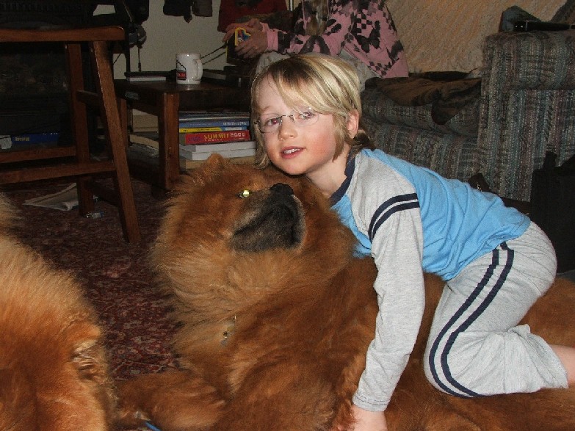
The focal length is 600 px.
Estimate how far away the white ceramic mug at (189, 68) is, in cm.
365.4
